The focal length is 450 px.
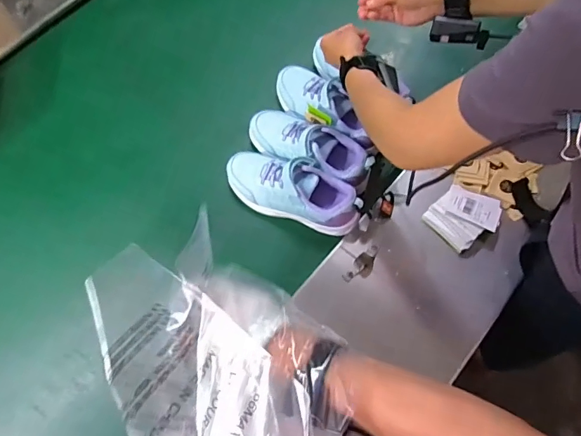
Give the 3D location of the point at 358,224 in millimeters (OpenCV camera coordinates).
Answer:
(108, 10, 720)

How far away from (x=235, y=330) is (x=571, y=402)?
3.991 feet

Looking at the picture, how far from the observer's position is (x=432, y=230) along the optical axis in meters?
0.701

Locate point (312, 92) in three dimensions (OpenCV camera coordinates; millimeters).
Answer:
(38, -218, 784)

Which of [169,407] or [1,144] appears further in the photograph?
[1,144]

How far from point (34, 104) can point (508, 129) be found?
892 mm

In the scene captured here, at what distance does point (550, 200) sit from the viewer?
0.708 metres

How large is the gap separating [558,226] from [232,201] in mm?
521

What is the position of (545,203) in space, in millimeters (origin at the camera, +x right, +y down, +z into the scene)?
(406, -24, 716)

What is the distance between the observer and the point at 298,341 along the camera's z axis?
0.401 m

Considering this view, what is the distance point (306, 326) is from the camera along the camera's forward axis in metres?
0.414

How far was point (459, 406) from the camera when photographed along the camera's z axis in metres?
0.337

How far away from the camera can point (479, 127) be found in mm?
386

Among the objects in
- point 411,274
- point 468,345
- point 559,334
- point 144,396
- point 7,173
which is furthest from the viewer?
point 559,334

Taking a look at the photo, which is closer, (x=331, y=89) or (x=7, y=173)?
(x=331, y=89)

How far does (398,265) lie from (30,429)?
64.0 centimetres

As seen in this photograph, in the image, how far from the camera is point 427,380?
14.23 inches

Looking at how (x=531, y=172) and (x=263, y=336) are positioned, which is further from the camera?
(x=531, y=172)

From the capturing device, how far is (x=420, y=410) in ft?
1.112

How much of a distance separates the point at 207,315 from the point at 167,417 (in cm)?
8.7

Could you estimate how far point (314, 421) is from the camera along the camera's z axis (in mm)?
350

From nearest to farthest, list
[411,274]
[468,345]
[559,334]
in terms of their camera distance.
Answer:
[468,345]
[411,274]
[559,334]

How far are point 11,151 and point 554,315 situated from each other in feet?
4.144
